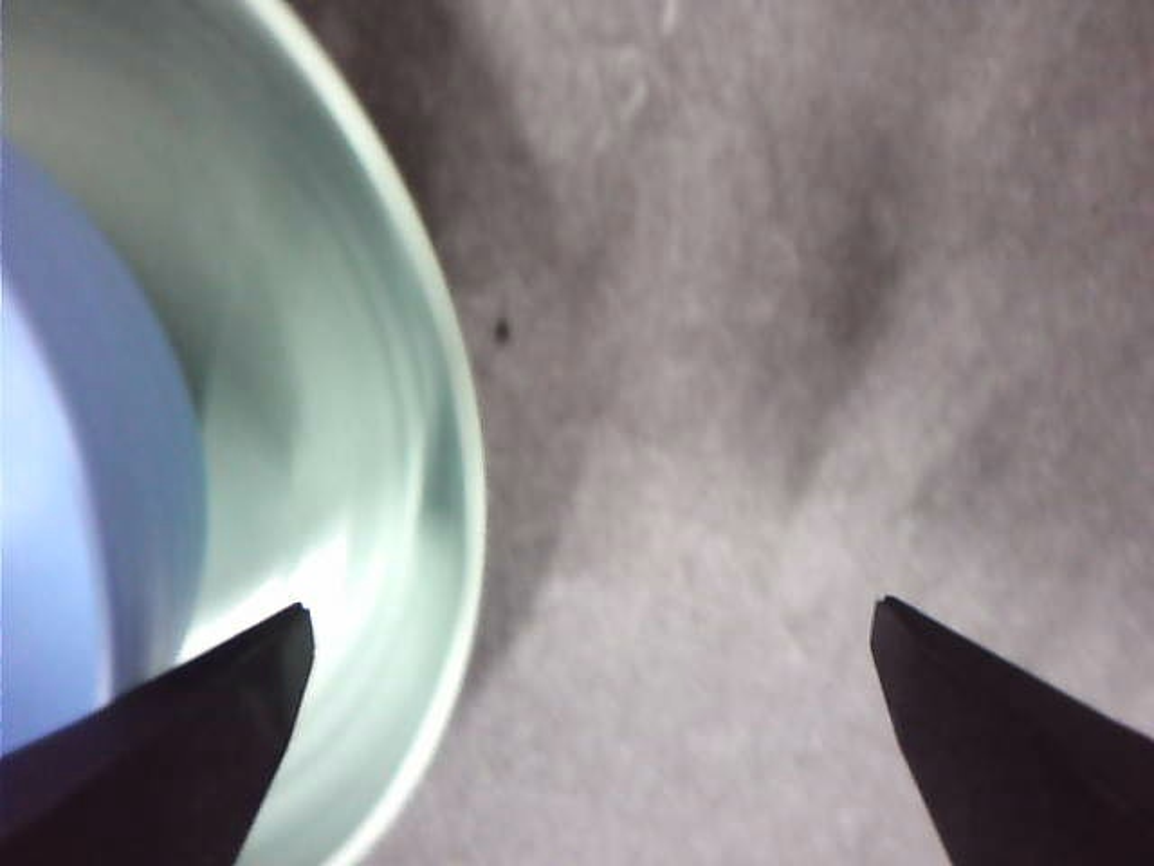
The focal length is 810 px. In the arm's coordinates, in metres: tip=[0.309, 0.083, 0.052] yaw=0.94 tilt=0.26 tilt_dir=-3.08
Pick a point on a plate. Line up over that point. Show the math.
Plate: at (341, 453)
Going straight down, the gripper lands at: (621, 563)
Error right in the picture ≈ -0.051 m
Error up in the picture ≈ 0.019 m
Picture right, in the arm's axes = (cos(yaw), sin(yaw)) = (cos(0.94), sin(0.94)) = (0.590, 0.808)
Picture up, in the arm's axes = (-sin(yaw), cos(yaw)) = (-0.808, 0.590)
Move = error right · picture right + error up · picture up = -0.051 · (0.590, 0.808) + 0.019 · (-0.808, 0.590) = (-0.045, -0.030) m
Target = tip + move = (0.309, 0.083) + (-0.045, -0.030) = (0.264, 0.053) m
Length of the move = √((-0.045)² + (-0.030)²) = 0.054 m
Already lined up (within 0.02 m)? 0.054 ≥ 0.02, so no
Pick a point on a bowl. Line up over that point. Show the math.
Bowl: at (54, 453)
Going straight down, the gripper lands at: (621, 563)
Error right in the picture ≈ -0.049 m
Error up in the picture ≈ 0.033 m
Picture right, in the arm's axes = (cos(yaw), sin(yaw)) = (cos(0.94), sin(0.94)) = (0.590, 0.808)
Picture up, in the arm's axes = (-sin(yaw), cos(yaw)) = (-0.808, 0.590)
Move = error right · picture right + error up · picture up = -0.049 · (0.590, 0.808) + 0.033 · (-0.808, 0.590) = (-0.056, -0.020) m
Target = tip + move = (0.309, 0.083) + (-0.056, -0.020) = (0.253, 0.063) m
Length of the move = √((-0.056)² + (-0.020)²) = 0.059 m
Already lined up (within 0.02 m)? 0.059 ≥ 0.02, so no
